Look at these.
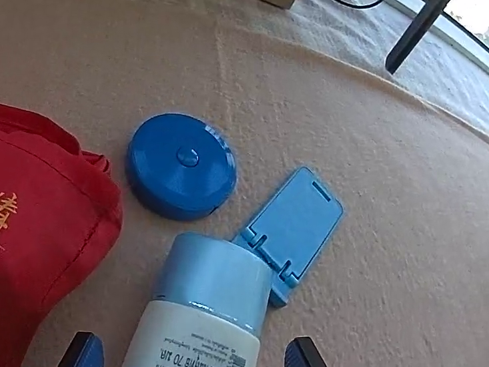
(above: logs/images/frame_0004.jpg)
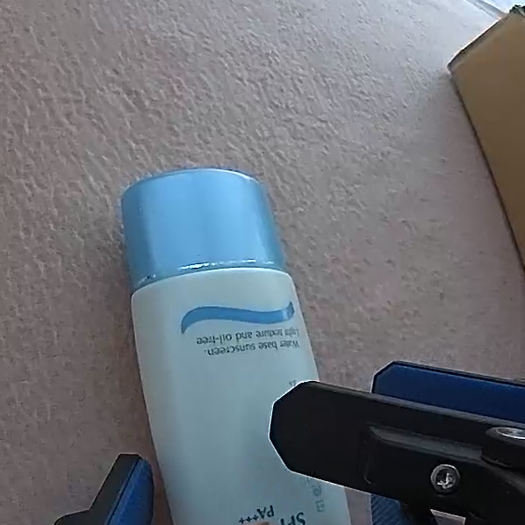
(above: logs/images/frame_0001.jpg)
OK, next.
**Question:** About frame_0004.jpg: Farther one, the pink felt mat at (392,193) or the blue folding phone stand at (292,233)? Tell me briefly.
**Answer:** I'd go with the pink felt mat.

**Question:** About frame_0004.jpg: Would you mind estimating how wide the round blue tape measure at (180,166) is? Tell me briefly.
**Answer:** I'd say 4.9 cm.

